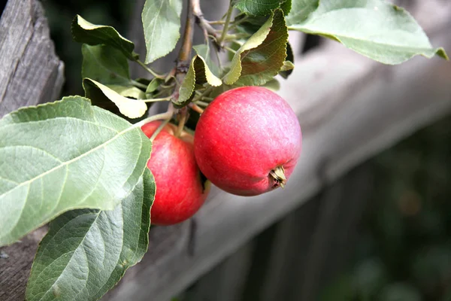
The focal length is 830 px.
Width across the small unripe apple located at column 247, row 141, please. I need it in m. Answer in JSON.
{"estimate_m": 0.048}
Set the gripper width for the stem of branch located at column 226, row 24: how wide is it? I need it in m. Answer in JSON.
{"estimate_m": 0.002}
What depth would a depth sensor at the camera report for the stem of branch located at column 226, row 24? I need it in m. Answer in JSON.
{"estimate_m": 0.406}
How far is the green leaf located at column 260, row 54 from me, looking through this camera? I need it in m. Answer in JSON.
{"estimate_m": 0.382}
